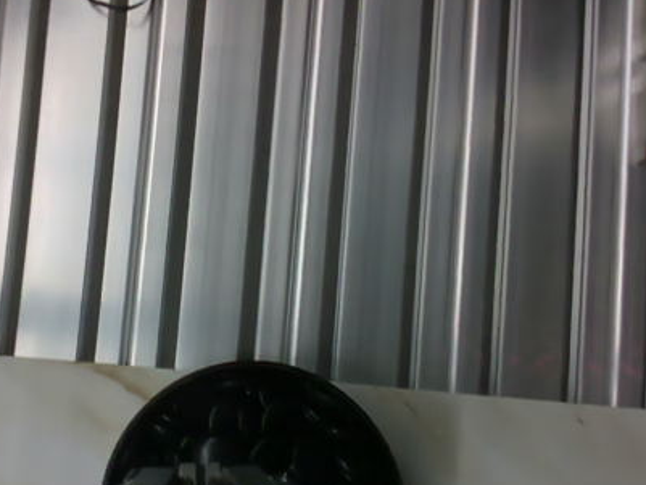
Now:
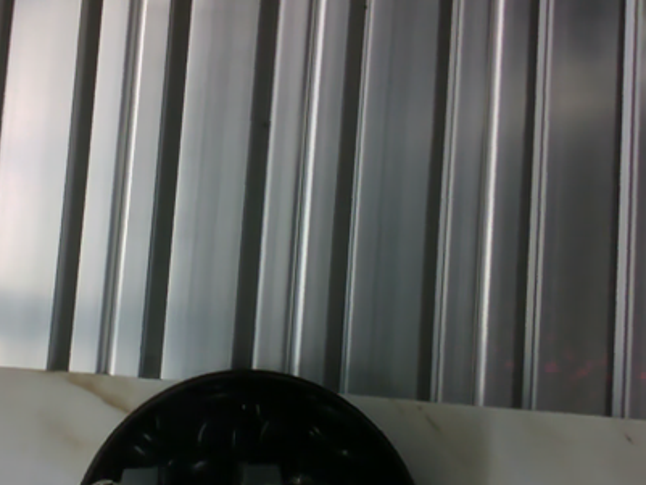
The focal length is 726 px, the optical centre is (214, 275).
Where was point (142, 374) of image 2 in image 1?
[159, 365]
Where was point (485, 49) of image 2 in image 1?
[459, 81]
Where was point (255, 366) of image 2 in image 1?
[257, 357]
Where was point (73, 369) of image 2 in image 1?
[98, 361]
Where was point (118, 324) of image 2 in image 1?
[138, 321]
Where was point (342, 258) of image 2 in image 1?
[333, 264]
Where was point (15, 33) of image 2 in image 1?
[47, 64]
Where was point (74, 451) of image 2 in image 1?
[100, 432]
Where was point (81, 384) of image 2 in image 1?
[105, 373]
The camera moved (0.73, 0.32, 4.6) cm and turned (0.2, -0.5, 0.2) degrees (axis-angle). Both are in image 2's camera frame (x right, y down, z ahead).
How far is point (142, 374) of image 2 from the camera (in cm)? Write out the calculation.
In image 1: (159, 365)
Lens distortion: small
Corrected for the turn = (159, 365) rotated by (-0.2, 0.5, -0.2) degrees = (166, 368)
Parallax in x = 166 - 142 = 24 px
Pixels from centre = 166 - 214 = -48 px
Depth = (focal length * move right - pixels from centre * move ahead) / parallax = (726 * 0.73 - (-48) * 4.6) / 24 = (529.98 - (-220.8)) / 24 = 750.78 / 24 = 31.3 cm
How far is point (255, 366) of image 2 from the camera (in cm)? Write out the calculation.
In image 1: (257, 357)
Lens distortion: small
Corrected for the turn = (257, 357) rotated by (-0.2, 0.5, -0.2) degrees = (264, 359)
Parallax in x = 264 - 255 = 9 px, too small to triangulate
Estimated depth ~ 31.5 cm
